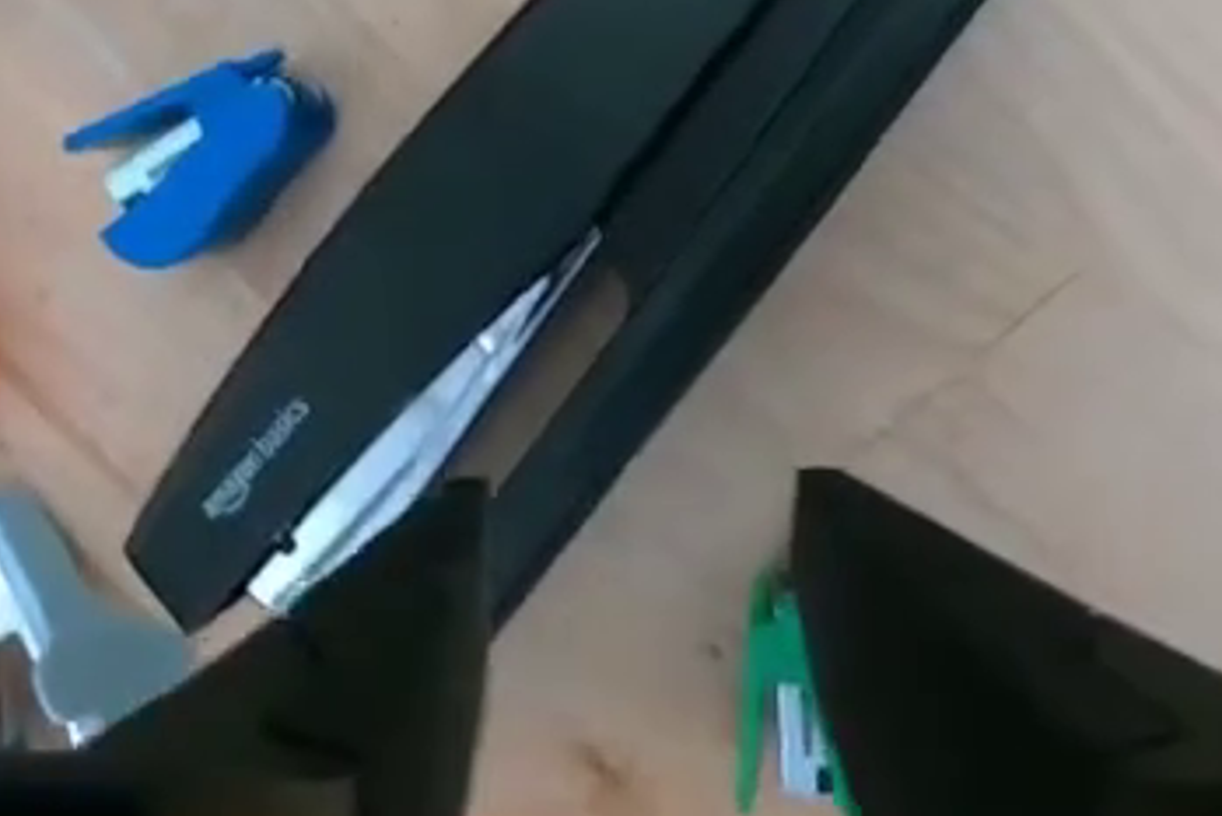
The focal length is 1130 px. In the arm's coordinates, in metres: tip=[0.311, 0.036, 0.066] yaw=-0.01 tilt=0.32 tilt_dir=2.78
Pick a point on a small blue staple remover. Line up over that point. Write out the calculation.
Small blue staple remover: at (194, 148)
Going straight down, the gripper lands at: (694, 404)
Error right in the picture: about -0.081 m
Error up in the picture: about 0.027 m
Picture right, in the arm's axes = (cos(yaw), sin(yaw)) = (cos(-0.01), sin(-0.01)) = (1.000, -0.010)
Picture up, in the arm's axes = (-sin(yaw), cos(yaw)) = (0.010, 1.000)
Move = error right * picture right + error up * picture up = -0.081 * (1.000, -0.010) + 0.027 * (0.010, 1.000) = (-0.081, 0.028) m
New position = tip + move = (0.311, 0.036) + (-0.081, 0.028) = (0.230, 0.064) m
Distance to move = sqrt((-0.081)^2 + 0.028^2) = 0.086 m
Lined up to begin with (within 0.02 m)? 0.086 >= 0.02, so no
